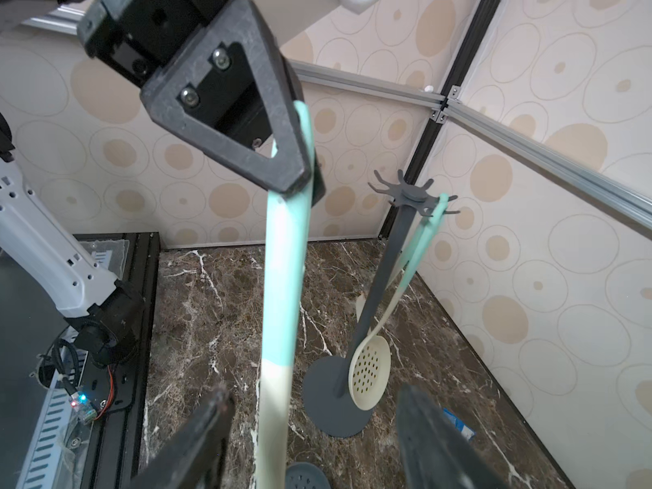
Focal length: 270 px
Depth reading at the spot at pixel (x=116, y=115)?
51.8 cm.
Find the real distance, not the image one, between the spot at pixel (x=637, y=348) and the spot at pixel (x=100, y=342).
85.2 cm.
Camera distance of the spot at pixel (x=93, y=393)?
41.8 cm.
